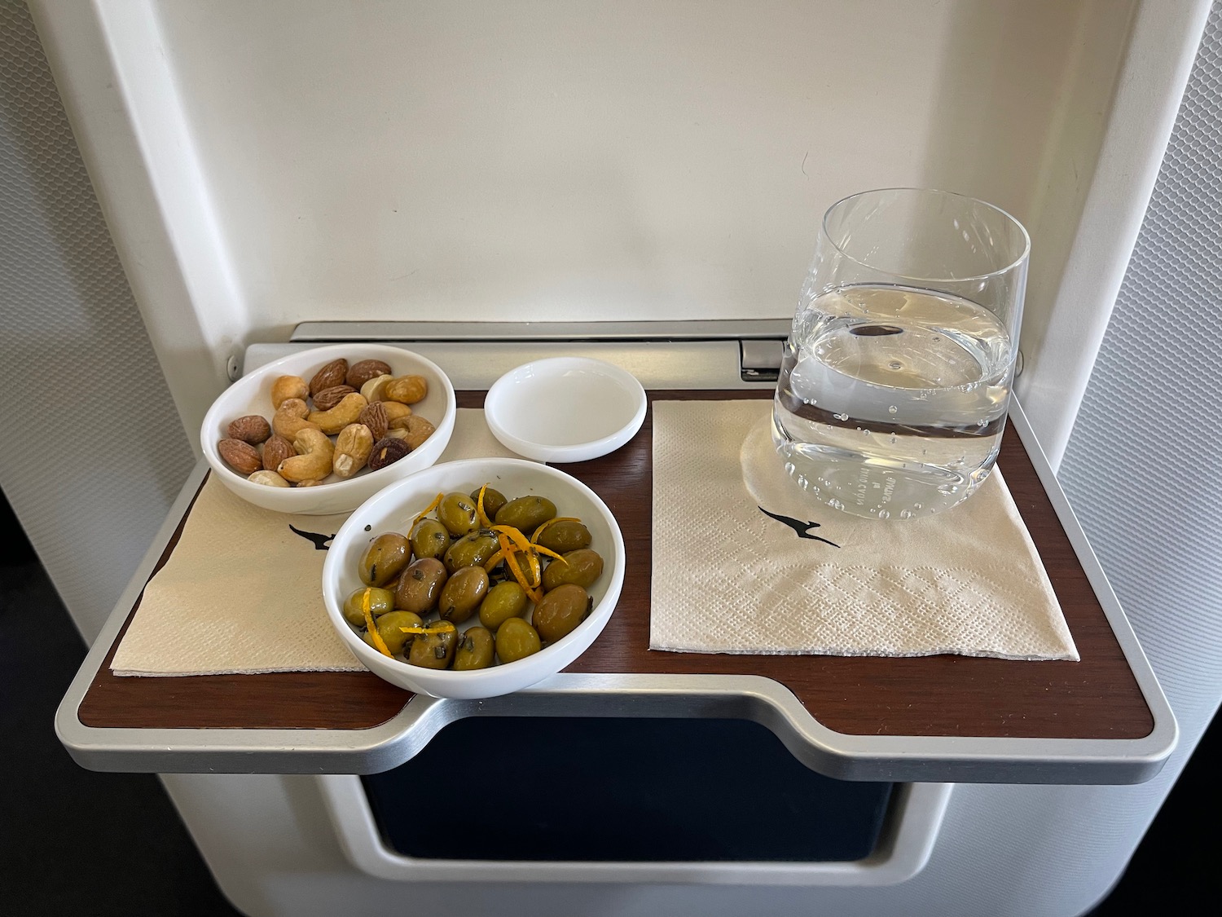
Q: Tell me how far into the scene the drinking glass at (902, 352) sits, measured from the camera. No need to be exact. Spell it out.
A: forty-four centimetres
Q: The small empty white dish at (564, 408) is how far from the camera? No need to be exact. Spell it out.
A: fifty centimetres
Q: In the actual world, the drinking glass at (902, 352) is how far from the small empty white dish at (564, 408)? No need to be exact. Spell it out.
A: thirteen centimetres
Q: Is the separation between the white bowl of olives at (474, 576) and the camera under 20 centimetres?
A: no
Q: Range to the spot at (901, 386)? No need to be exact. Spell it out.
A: forty-three centimetres
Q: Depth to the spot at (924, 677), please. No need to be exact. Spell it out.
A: thirty-nine centimetres
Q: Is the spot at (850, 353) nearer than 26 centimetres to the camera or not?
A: no
